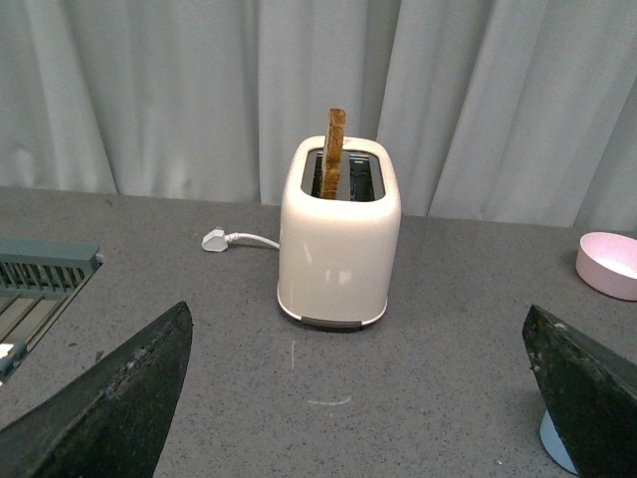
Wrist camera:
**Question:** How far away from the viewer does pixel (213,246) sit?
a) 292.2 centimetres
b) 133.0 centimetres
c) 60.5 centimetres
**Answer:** c) 60.5 centimetres

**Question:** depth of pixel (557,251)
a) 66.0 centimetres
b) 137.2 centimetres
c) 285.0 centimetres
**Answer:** a) 66.0 centimetres

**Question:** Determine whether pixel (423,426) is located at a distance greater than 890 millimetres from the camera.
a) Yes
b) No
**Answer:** b) No

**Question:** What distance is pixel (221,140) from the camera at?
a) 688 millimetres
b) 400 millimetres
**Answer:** a) 688 millimetres

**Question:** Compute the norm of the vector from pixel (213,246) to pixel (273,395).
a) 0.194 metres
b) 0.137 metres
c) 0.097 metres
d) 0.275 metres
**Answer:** d) 0.275 metres

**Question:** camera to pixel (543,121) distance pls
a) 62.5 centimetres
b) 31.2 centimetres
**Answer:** a) 62.5 centimetres

